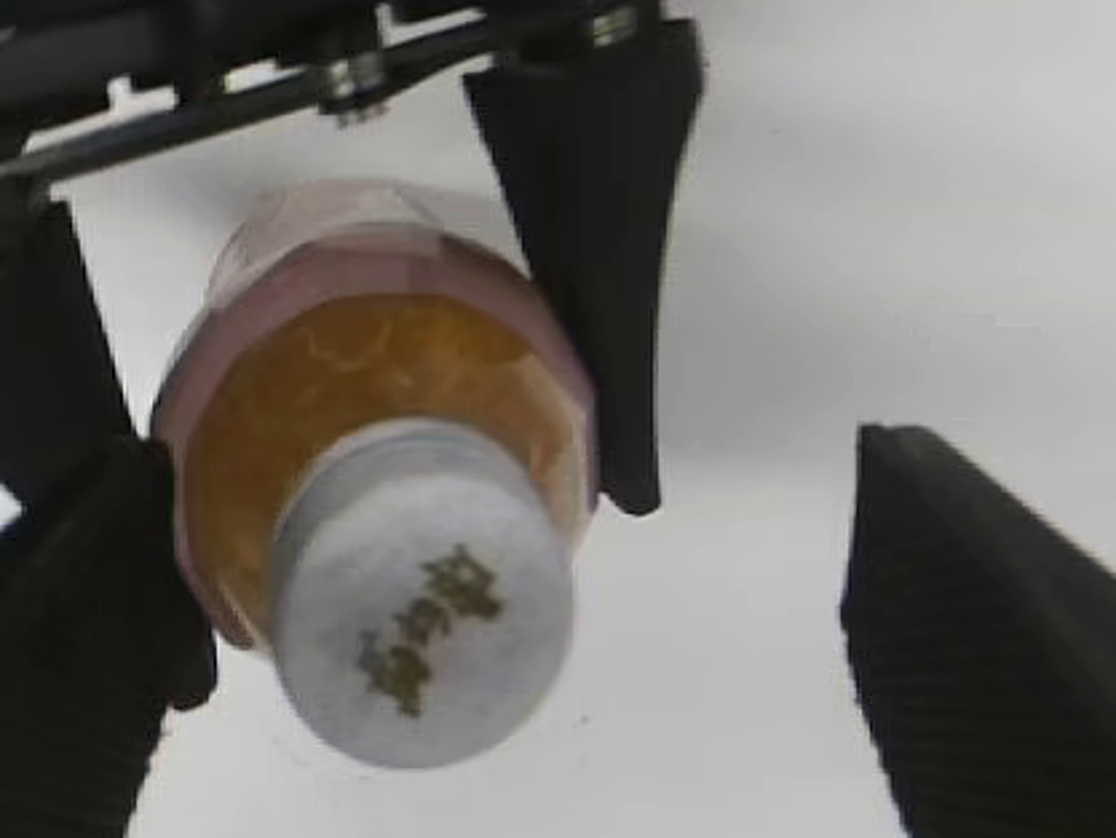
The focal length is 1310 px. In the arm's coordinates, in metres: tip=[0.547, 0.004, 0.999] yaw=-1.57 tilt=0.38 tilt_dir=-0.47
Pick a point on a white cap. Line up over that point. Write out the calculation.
White cap: pixel (418, 574)
Spot straight below the gripper: (513, 519)
Offset right in the picture ≈ -0.009 m
Offset up in the picture ≈ -0.005 m
Picture right, in the arm's axes = (cos(yaw), sin(yaw)) = (cos(-1.57), sin(-1.57)) = (0.001, -1.000)
Picture up, in the arm's axes = (-sin(yaw), cos(yaw)) = (1.000, 0.001)
Move = offset right × picture right + offset up × picture up = -0.009 × (0.001, -1.000) + (-0.005) × (1.000, 0.001) = (-0.005, 0.009) m
Goal = tip + move = (0.547, 0.004) + (-0.005, 0.009) = (0.542, 0.013) m
Length of the move = √((-0.005)² + 0.009²) = 0.010 m
Lined up already (within 0.02 m)? 0.010 < 0.02, so yes
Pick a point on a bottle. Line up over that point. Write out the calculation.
Bottle: pixel (378, 402)
Spot straight below the gripper: (513, 519)
Offset right in the picture ≈ -0.010 m
Offset up in the picture ≈ 0.005 m
Picture right, in the arm's axes = (cos(yaw), sin(yaw)) = (cos(-1.57), sin(-1.57)) = (0.001, -1.000)
Picture up, in the arm's axes = (-sin(yaw), cos(yaw)) = (1.000, 0.001)
Move = offset right × picture right + offset up × picture up = -0.010 × (0.001, -1.000) + 0.005 × (1.000, 0.001) = (0.005, 0.010) m
Goal = tip + move = (0.547, 0.004) + (0.005, 0.010) = (0.552, 0.014) m
Length of the move = √(0.005² + 0.010²) = 0.011 m
Lined up already (within 0.02 m)? 0.011 < 0.02, so yes
